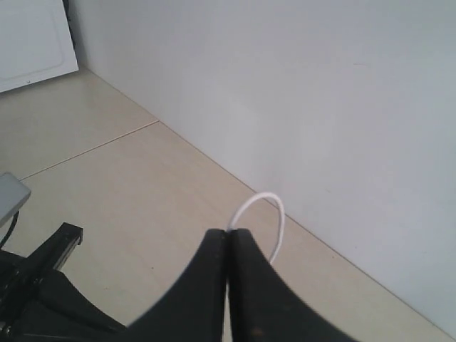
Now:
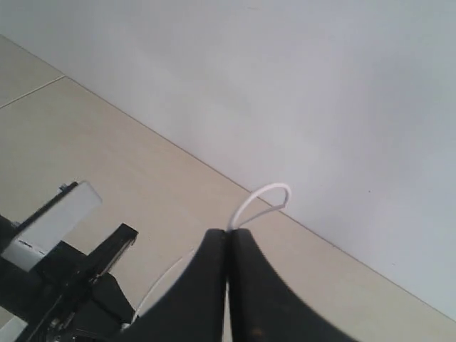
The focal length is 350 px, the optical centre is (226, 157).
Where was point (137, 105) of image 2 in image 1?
[224, 152]
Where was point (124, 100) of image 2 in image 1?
[212, 146]
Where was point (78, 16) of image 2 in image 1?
[183, 69]
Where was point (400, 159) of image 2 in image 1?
out of view
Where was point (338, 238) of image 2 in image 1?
[440, 316]
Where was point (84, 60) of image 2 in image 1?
[181, 108]
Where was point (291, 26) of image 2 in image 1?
[405, 85]
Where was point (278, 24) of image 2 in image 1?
[391, 82]
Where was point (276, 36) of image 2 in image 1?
[387, 94]
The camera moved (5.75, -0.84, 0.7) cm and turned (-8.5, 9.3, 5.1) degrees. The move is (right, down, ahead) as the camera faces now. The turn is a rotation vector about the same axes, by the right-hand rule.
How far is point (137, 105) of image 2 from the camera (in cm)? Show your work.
In image 1: (224, 152)
Lens distortion: small
Without the rotation = (224, 152) rotated by (8.5, -9.3, -5.1) degrees = (163, 102)
Disparity in x = 163 − 137 = 26 px
Pixels from centre = 163 − 226 = -63 px
Depth = (focal length × move right − pixels from centre × move ahead) ÷ disparity = (350 × 5.75 − (-63) × 0.7) ÷ 26 = (2012.5 − (-44.1)) ÷ 26 = 2056.6 ÷ 26 = 79.1 cm
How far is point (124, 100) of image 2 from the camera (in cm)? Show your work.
In image 1: (212, 146)
Lens distortion: small
Without the rotation = (212, 146) rotated by (8.5, -9.3, -5.1) degrees = (150, 97)
Disparity in x = 150 − 124 = 26 px
Pixels from centre = 150 − 226 = -76 px
Depth = (focal length × move right − pixels from centre × move ahead) ÷ disparity = (350 × 5.75 − (-76) × 0.7) ÷ 26 = (2012.5 − (-53.2)) ÷ 26 = 2065.7 ÷ 26 = 79.4 cm
